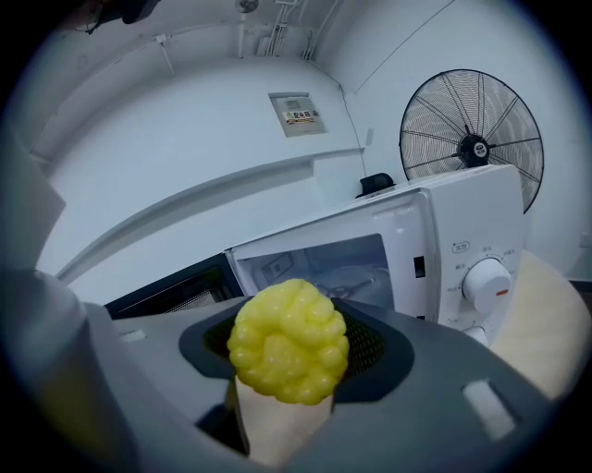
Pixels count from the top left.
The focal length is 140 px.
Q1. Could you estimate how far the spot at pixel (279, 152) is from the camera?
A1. 101.9cm

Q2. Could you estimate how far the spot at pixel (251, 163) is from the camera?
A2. 95.4cm

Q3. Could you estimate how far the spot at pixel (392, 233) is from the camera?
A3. 12.0cm

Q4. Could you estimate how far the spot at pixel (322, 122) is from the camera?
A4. 115.7cm

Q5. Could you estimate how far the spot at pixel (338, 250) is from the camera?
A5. 44.1cm

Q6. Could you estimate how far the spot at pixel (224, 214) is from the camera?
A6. 103.6cm

